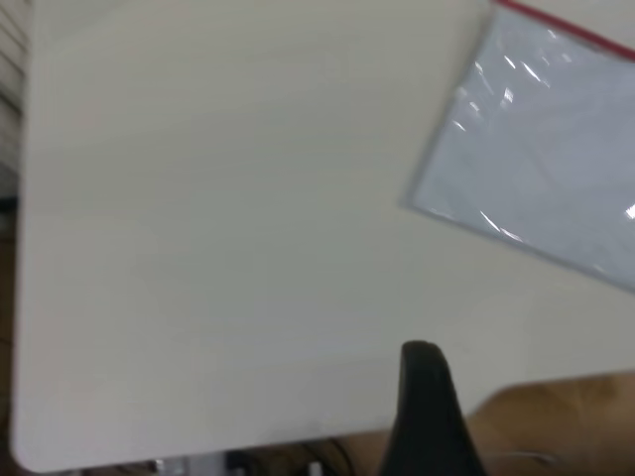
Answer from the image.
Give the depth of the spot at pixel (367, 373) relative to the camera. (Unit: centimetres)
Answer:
About 54.7 cm.
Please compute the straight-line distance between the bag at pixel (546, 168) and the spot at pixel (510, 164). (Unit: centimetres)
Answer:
About 3.3 cm.
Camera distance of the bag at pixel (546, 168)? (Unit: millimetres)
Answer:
About 580 mm.
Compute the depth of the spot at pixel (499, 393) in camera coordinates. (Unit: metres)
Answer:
About 0.542 m.
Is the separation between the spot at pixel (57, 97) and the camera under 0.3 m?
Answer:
Nope.
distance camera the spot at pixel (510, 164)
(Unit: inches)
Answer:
About 23.0 in.
